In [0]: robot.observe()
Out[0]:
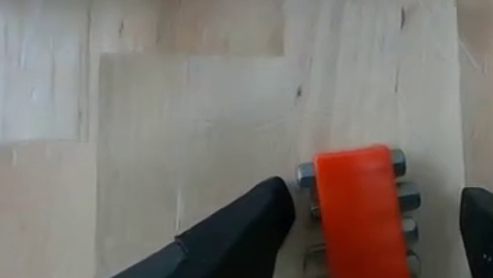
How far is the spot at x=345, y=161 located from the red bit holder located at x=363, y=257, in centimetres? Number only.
2.0
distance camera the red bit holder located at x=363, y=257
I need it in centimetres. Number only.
9.0
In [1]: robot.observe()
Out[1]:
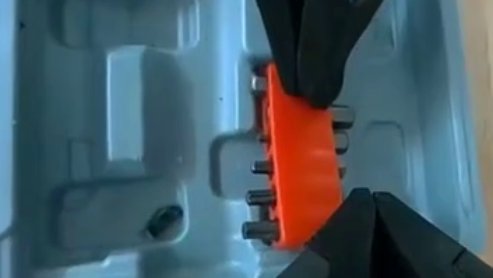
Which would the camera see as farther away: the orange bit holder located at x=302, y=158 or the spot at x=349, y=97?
spot at x=349, y=97
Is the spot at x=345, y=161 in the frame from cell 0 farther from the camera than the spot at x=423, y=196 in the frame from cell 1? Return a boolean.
False
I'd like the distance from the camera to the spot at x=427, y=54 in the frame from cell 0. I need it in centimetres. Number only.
10.4
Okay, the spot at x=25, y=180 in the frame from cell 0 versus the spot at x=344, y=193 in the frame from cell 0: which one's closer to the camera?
spot at x=344, y=193 in the frame from cell 0
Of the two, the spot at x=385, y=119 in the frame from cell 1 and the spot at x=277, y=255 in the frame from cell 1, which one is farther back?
spot at x=385, y=119 in the frame from cell 1
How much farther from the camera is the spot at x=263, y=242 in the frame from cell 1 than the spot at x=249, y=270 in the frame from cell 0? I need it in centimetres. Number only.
3.4
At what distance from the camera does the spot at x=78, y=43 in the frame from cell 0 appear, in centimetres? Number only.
11.1
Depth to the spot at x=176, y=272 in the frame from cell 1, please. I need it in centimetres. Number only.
12.0
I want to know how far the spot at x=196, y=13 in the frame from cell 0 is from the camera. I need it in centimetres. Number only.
10.9
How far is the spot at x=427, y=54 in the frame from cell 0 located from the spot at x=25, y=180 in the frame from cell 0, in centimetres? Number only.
9.7
